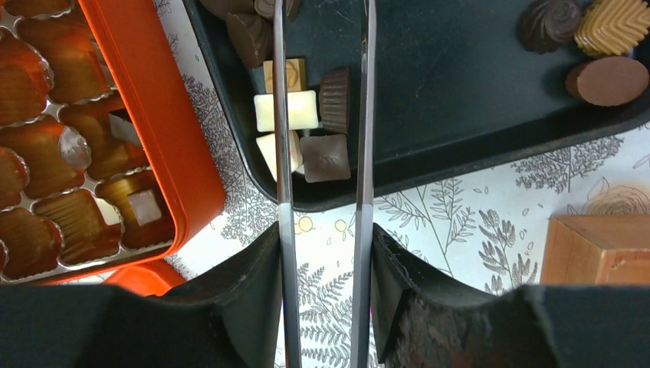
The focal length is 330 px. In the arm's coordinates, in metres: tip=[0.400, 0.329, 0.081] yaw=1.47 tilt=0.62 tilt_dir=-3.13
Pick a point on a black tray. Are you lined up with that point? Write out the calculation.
Black tray: pixel (477, 107)
Spot straight below the gripper: (333, 197)
Error right in the image: about 0.084 m
Error up in the image: about 0.051 m
Image right, in the arm's axes = (cos(yaw), sin(yaw)) = (cos(1.47), sin(1.47)) = (0.101, 0.995)
Image up, in the arm's axes = (-sin(yaw), cos(yaw)) = (-0.995, 0.101)
Move = error right * image right + error up * image up = 0.084 * (0.101, 0.995) + 0.051 * (-0.995, 0.101) = (-0.042, 0.089) m
Goal = tip + move = (0.400, 0.329) + (-0.042, 0.089) = (0.358, 0.418) m
Length of the move = sqrt((-0.042)^2 + 0.089^2) = 0.098 m
Lined up (within 0.02 m)? 0.098 >= 0.02, so no
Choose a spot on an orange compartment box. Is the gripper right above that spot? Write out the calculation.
Orange compartment box: pixel (111, 195)
Spot straight below the gripper: (333, 197)
Error right in the image: about -0.127 m
Error up in the image: about 0.004 m
Image right, in the arm's axes = (cos(yaw), sin(yaw)) = (cos(1.47), sin(1.47)) = (0.101, 0.995)
Image up, in the arm's axes = (-sin(yaw), cos(yaw)) = (-0.995, 0.101)
Move = error right * image right + error up * image up = -0.127 * (0.101, 0.995) + 0.004 * (-0.995, 0.101) = (-0.017, -0.126) m
Goal = tip + move = (0.400, 0.329) + (-0.017, -0.126) = (0.383, 0.203) m
Length of the move = sqrt((-0.017)^2 + (-0.126)^2) = 0.127 m
Lined up (within 0.02 m)? 0.127 >= 0.02, so no
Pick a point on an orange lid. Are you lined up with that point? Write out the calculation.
Orange lid: pixel (147, 279)
Spot straight below the gripper: (333, 197)
Error right in the image: about -0.140 m
Error up in the image: about -0.070 m
Image right, in the arm's axes = (cos(yaw), sin(yaw)) = (cos(1.47), sin(1.47)) = (0.101, 0.995)
Image up, in the arm's axes = (-sin(yaw), cos(yaw)) = (-0.995, 0.101)
Move = error right * image right + error up * image up = -0.140 * (0.101, 0.995) + (-0.070) * (-0.995, 0.101) = (0.056, -0.146) m
Goal = tip + move = (0.400, 0.329) + (0.056, -0.146) = (0.456, 0.183) m
Length of the move = sqrt(0.056^2 + (-0.146)^2) = 0.156 m
Lined up (within 0.02 m)? 0.156 >= 0.02, so no
